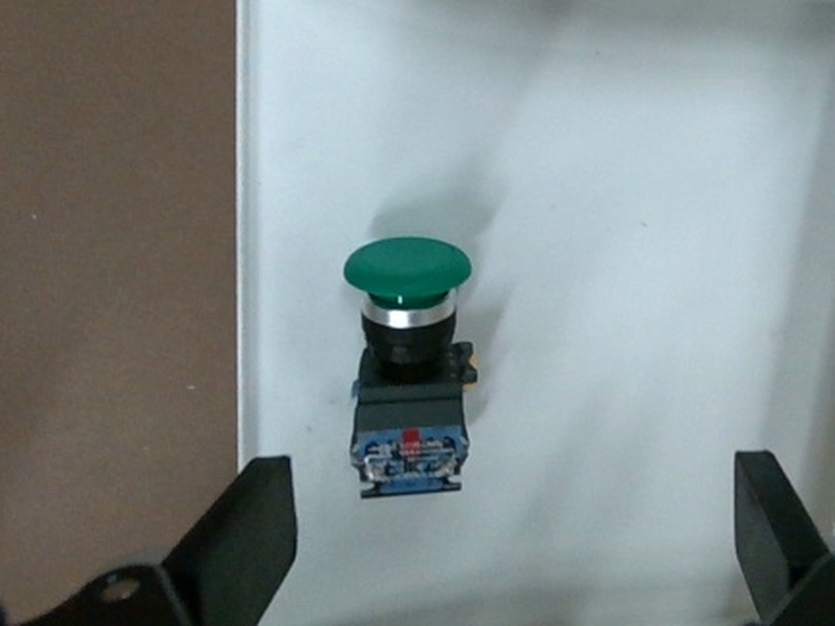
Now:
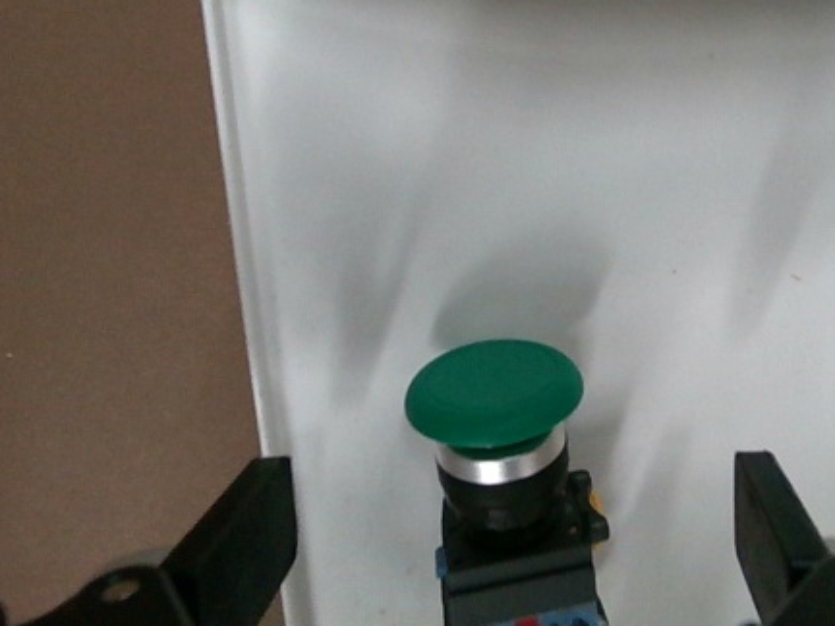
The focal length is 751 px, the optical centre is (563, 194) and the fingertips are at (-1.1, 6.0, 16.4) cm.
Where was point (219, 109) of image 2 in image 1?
[239, 45]
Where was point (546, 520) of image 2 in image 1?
[434, 362]
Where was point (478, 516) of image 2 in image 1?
[385, 351]
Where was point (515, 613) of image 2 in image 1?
[403, 424]
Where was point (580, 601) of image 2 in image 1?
[451, 424]
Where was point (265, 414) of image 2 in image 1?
[243, 265]
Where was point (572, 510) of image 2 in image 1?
[454, 363]
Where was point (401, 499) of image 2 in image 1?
[332, 346]
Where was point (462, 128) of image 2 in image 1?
[413, 82]
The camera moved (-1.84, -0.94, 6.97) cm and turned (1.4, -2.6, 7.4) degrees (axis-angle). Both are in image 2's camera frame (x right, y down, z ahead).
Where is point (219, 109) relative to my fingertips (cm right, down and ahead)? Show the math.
Same point in image 1: (239, 45)
Lens distortion: small
With the camera's turn undone = (239, 45) rotated by (-1.4, 2.6, -7.4) degrees = (265, 106)
Shift in x = 265 − 219 = 46 px
Pixels from centre = 265 − 563 = -298 px
Depth = (focal length × move right − pixels from centre × move ahead) / shift = (751 × (-1.84) − (-298) × 6.97) / 46 = (-1381.84 − (-2077.06)) / 46 = 695.22 / 46 = 15.1 cm
Right of the camera = (x − centre x) × depth / focal length = (219 − 563) × 15.1 / 751 = -6.9 cm
Down from the camera = (y − centre y) × depth / focal length = (109 − 194) × 15.1 / 751 = -1.7 cm
Offset = (right, down, depth) − fingertips = (-6.9, -1.7, 15.1) − (-1.1, 6.0, 16.4) = (-5.8, -7.7, -1.3) cm
Would closing now pinch that exact spot? no
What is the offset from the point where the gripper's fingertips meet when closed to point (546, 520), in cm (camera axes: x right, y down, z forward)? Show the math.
Same point in image 1: (434, 362)
Lens distortion: small
With the camera's turn undone = (434, 362) rotated by (-1.4, 2.6, -7.4) degrees = (492, 393)
Shift in y = 393 − 520 = -127 px
Pixels from centre = 393 − 194 = 199 px
Depth = (focal length × move down − pixels from centre × move ahead) / shift = (751 × (-0.94) − 199 × 6.97) / (-127) = (-705.94 − 1387.03) / (-127) = -2092.97 / (-127) = 16.5 cm
Right of the camera = (x − centre x) × depth / focal length = (546 − 563) × 16.5 / 751 = -0.4 cm
Down from the camera = (y − centre y) × depth / focal length = (520 − 194) × 16.5 / 751 = 7.2 cm
Offset = (right, down, depth) − fingertips = (-0.4, 7.2, 16.5) − (-1.1, 6.0, 16.4) = (0.7, 1.2, 0.1) cm
Would closing now pinch that exact spot? maybe
